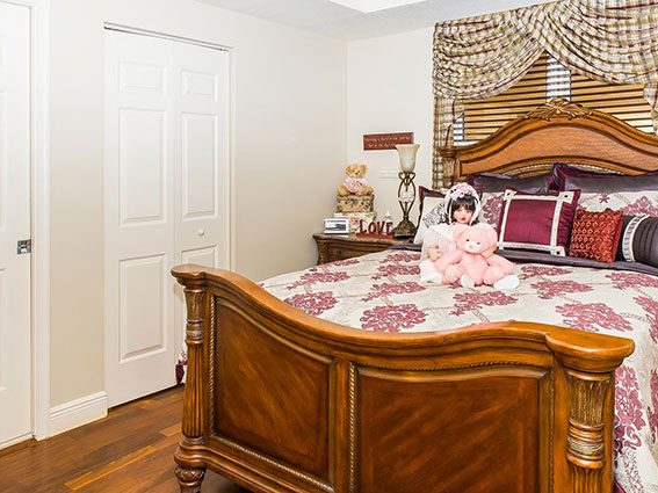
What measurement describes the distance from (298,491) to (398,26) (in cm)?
332

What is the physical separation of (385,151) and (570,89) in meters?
1.40

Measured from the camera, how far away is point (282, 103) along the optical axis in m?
4.17

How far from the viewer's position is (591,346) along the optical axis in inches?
52.4

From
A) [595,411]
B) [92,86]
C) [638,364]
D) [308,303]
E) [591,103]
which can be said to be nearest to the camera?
[595,411]

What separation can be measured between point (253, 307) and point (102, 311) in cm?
142

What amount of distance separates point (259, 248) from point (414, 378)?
8.29ft

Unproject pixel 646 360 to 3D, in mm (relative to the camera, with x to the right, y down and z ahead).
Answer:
(929, 332, 1738)

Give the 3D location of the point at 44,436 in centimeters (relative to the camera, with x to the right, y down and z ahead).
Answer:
(-136, 91, 290)

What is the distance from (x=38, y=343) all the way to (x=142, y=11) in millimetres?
1805

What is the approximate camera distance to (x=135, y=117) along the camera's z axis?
3288mm

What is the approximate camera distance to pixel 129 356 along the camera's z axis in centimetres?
335

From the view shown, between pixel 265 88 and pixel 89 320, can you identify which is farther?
pixel 265 88

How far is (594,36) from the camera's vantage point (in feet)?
11.4

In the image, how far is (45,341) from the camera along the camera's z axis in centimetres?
291

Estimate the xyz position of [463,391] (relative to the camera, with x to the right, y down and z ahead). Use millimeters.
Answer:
(358, 386, 1593)

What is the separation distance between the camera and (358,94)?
4.69 metres

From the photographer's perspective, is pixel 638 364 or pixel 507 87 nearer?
pixel 638 364

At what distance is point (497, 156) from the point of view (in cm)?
386

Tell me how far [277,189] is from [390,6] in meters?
1.41

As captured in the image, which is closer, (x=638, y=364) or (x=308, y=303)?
(x=638, y=364)

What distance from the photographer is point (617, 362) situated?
1.32m

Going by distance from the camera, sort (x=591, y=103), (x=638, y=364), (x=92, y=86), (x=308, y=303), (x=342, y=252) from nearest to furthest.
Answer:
(x=638, y=364)
(x=308, y=303)
(x=92, y=86)
(x=591, y=103)
(x=342, y=252)
